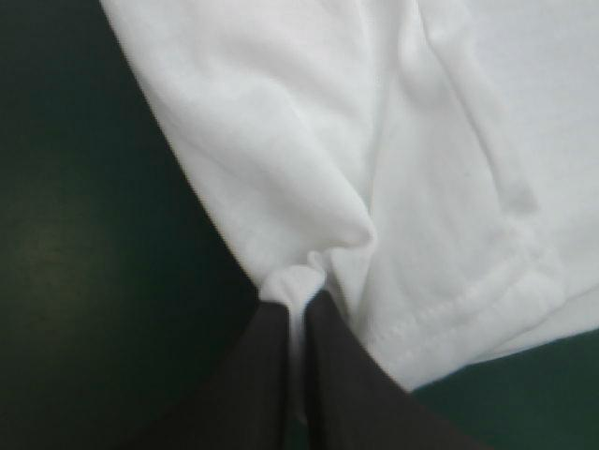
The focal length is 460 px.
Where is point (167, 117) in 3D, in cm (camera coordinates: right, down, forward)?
(-3.6, -2.4, 13.1)

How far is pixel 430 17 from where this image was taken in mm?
153

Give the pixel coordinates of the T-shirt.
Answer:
(309,187)

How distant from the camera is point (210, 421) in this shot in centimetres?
6.5

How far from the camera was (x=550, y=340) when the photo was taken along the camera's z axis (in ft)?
0.499

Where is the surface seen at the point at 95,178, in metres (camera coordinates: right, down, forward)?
(-0.060, -0.007, 0.139)

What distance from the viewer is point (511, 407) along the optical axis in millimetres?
153

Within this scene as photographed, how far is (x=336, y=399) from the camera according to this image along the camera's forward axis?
0.071 meters

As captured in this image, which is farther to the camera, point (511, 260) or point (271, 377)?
point (511, 260)

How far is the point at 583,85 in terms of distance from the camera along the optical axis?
16.2 centimetres

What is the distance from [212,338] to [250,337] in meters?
0.060

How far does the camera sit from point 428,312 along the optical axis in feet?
0.454

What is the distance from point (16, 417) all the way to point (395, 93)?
158mm

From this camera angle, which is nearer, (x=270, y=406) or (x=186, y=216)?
(x=270, y=406)

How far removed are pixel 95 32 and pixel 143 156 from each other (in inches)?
1.48

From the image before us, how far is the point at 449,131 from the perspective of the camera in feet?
0.497

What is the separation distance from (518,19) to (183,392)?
0.166m
